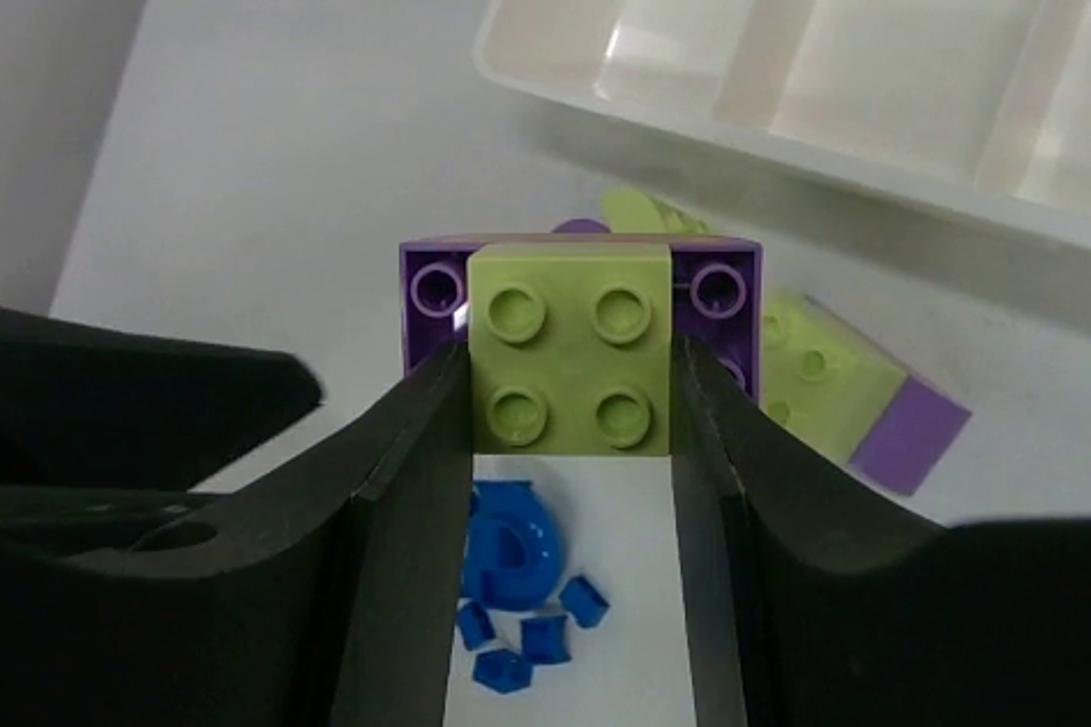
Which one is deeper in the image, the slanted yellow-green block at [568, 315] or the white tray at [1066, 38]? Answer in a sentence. Ranking the white tray at [1066, 38] and the slanted yellow-green block at [568, 315] by depth, the farther comes out as the white tray.
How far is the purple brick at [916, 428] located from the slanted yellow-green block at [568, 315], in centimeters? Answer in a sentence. Taking depth into account, the purple brick at [916, 428] and the slanted yellow-green block at [568, 315] are 16.4 cm apart.
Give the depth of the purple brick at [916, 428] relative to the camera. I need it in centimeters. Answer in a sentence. The z-distance from the camera to the purple brick at [916, 428] is 26.3 cm.
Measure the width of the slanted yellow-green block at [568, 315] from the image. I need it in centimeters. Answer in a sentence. The breadth of the slanted yellow-green block at [568, 315] is about 3.0 cm.
